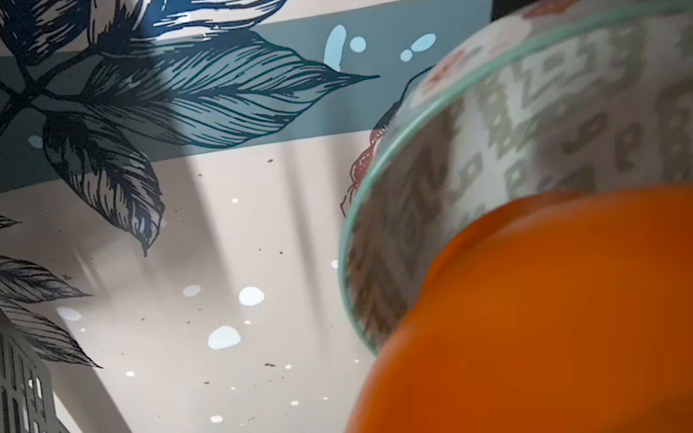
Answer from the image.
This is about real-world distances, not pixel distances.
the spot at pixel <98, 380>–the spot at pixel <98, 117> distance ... 0.291 metres
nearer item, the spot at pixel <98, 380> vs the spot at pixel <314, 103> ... the spot at pixel <314, 103>
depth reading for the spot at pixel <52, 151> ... 0.356 metres
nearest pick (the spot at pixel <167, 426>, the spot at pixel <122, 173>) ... the spot at pixel <122, 173>
